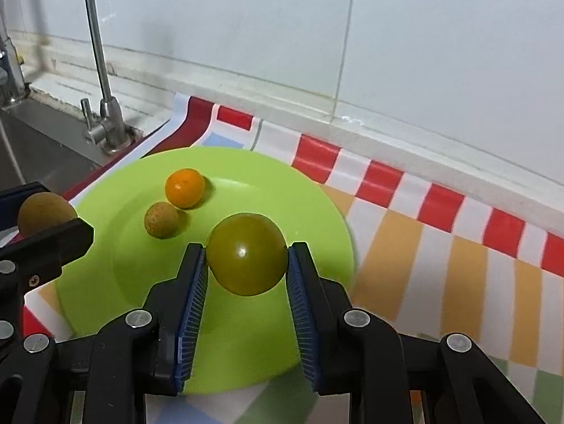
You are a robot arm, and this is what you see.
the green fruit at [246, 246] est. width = 26 millimeters
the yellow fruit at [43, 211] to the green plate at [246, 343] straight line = 138 millimeters
